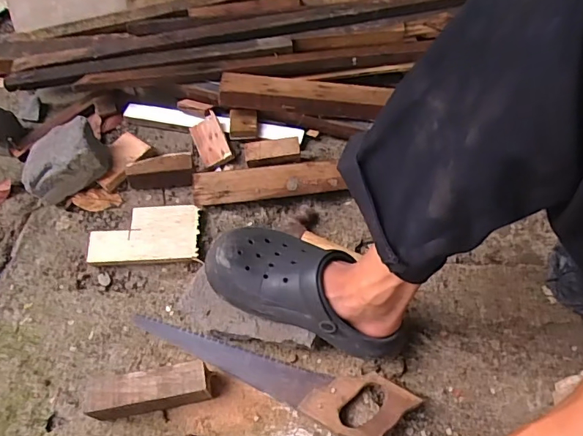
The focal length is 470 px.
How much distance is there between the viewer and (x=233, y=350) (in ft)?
2.27

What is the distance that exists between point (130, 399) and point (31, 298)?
271mm

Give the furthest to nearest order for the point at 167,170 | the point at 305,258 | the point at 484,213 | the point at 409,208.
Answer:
the point at 167,170 > the point at 305,258 > the point at 409,208 > the point at 484,213

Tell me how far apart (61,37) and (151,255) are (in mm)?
520

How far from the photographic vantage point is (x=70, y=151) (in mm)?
773

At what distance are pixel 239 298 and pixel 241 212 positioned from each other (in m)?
0.25

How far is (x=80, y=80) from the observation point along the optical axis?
0.86 metres

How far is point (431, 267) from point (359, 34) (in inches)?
22.79

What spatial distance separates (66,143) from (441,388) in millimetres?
704

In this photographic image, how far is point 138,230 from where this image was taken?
2.579 ft

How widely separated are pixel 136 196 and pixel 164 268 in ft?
0.48

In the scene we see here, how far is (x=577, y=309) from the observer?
712 mm

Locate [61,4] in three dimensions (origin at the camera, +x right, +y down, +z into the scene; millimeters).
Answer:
(-468, -437, 967)

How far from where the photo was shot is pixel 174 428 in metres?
0.65

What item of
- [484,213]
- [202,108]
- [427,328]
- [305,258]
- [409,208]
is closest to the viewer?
[484,213]

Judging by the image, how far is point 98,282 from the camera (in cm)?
76.5

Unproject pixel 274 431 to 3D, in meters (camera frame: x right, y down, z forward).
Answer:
(-0.023, 0.289, 0.639)

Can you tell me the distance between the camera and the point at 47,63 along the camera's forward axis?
35.37 inches

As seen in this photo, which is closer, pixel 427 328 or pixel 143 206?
pixel 427 328

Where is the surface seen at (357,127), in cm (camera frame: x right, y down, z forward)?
(11.9, -16.4, 86.0)

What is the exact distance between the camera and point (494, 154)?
14.02 inches

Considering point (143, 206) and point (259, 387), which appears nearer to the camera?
point (259, 387)

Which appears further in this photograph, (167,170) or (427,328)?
(167,170)
